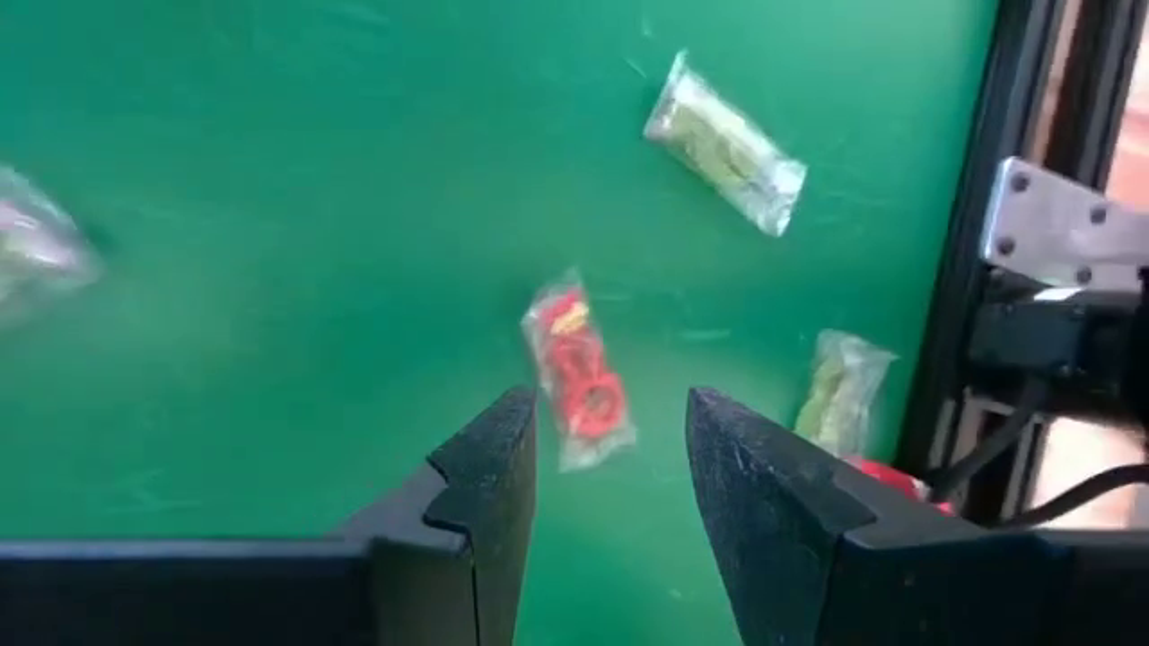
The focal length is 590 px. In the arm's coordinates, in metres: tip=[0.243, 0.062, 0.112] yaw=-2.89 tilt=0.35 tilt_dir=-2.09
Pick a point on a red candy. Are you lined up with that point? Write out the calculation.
Red candy: pixel (575, 374)
Going straight down, the gripper lands at: (520, 333)
Offset right in the picture ≈ 0.021 m
Offset up in the picture ≈ -0.016 m
Picture right, in the arm's axes = (cos(yaw), sin(yaw)) = (cos(-2.89), sin(-2.89)) = (-0.969, -0.249)
Picture up, in the arm's axes = (-sin(yaw), cos(yaw)) = (0.249, -0.969)
Move = offset right × picture right + offset up × picture up = 0.021 × (-0.969, -0.249) + (-0.016) × (0.249, -0.969) = (-0.024, 0.010) m
Goal = tip + move = (0.243, 0.062) + (-0.024, 0.010) = (0.219, 0.072) m
Distance to move = √((-0.024)² + 0.010²) = 0.026 m
Lined up (within 0.02 m)? 0.026 ≥ 0.02, so no
